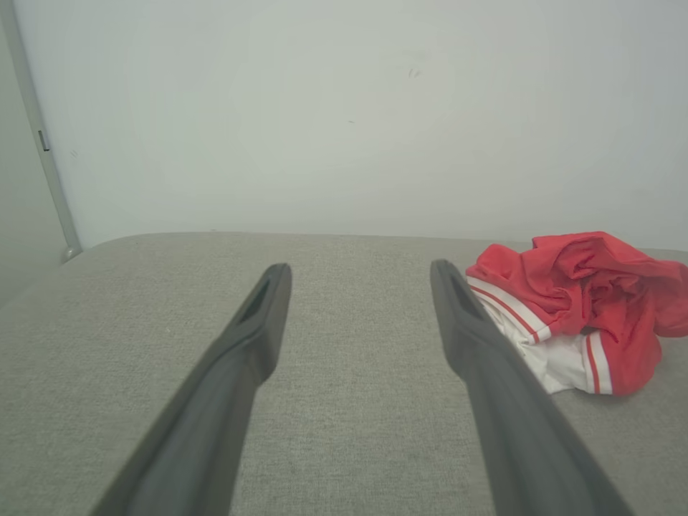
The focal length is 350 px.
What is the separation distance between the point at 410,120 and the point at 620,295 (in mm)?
480

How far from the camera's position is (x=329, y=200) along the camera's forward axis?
0.707 metres

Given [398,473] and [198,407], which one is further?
[398,473]

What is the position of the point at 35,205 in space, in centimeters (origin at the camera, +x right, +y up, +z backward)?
(-54.6, 9.4, -65.1)

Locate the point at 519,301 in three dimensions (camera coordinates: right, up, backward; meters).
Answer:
(0.152, -0.038, -0.293)

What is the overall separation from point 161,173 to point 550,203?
785 millimetres

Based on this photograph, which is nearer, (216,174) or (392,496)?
(392,496)

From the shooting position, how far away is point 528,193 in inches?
27.42

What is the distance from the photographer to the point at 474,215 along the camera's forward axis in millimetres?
717

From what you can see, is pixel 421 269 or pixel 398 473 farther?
pixel 421 269

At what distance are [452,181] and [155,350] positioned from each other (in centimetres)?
58.1

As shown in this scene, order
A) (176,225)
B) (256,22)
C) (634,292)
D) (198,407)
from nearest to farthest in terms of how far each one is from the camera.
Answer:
(198,407) < (634,292) < (256,22) < (176,225)

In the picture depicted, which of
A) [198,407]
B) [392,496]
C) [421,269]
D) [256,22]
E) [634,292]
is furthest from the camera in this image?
[256,22]

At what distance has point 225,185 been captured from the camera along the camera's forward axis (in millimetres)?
699

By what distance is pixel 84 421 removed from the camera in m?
0.251

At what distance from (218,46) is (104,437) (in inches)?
23.22

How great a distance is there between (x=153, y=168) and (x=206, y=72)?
0.208 metres

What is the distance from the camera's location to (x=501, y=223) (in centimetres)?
72.5

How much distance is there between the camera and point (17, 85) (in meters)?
0.593

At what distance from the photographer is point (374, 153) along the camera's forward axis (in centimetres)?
66.5

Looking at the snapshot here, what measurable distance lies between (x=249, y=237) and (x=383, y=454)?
36.7 cm

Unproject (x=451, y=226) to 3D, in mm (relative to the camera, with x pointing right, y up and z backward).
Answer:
(229, 69, -729)

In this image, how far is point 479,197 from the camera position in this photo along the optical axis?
2.296 feet
